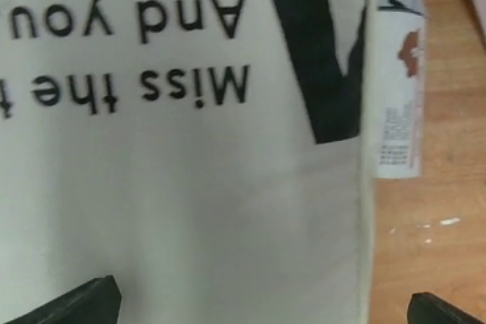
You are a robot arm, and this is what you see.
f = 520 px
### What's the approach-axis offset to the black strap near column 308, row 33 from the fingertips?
around 4.8 cm

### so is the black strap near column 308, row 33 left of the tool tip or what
no

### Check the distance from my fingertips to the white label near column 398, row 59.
around 8.3 cm

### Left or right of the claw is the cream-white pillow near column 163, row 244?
left

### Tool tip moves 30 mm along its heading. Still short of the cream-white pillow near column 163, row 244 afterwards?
no

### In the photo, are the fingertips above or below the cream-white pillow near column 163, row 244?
below

